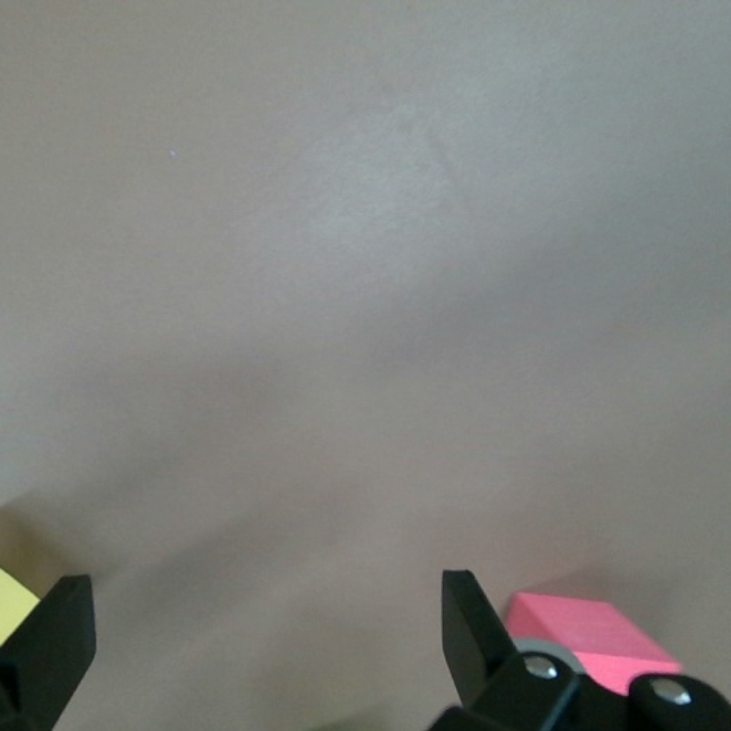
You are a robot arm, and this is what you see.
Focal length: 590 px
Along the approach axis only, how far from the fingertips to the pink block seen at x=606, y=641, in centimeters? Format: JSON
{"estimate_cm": 13.0}

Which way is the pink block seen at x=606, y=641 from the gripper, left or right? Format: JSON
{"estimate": "right"}

